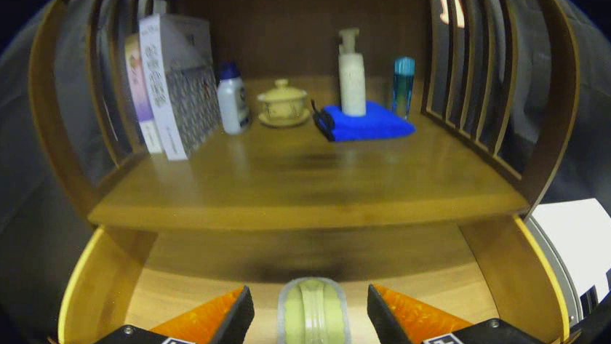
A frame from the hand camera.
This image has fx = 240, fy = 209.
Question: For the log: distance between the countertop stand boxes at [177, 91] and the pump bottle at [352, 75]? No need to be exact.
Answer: ~0.27 meters

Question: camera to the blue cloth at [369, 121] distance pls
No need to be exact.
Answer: That's 0.35 meters.

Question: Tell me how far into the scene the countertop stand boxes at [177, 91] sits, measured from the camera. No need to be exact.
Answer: 0.27 meters.

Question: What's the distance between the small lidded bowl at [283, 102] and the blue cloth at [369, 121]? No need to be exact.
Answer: About 0.14 meters, straight-line.

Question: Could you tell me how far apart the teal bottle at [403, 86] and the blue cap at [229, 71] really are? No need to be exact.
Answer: Estimated: 0.28 meters.

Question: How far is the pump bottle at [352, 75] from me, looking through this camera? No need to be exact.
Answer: The camera is 0.36 meters from the pump bottle at [352, 75].

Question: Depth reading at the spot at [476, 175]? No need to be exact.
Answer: The camera is 0.24 meters from the spot at [476, 175].

